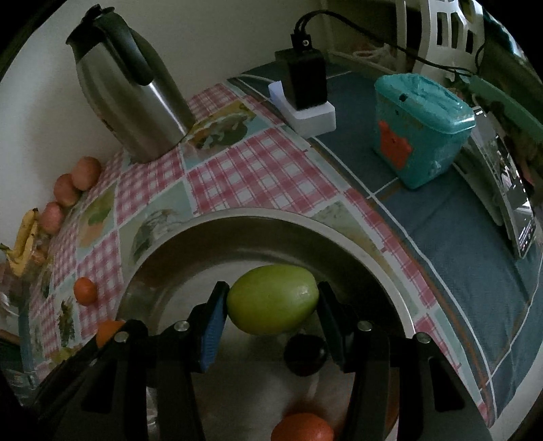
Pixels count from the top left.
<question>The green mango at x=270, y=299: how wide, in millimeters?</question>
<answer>48 mm.</answer>
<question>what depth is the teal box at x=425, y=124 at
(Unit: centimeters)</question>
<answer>10 cm.</answer>
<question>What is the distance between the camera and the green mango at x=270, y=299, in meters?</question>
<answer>0.10 m.</answer>
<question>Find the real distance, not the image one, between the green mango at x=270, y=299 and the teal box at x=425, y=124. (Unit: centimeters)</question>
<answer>15 cm.</answer>
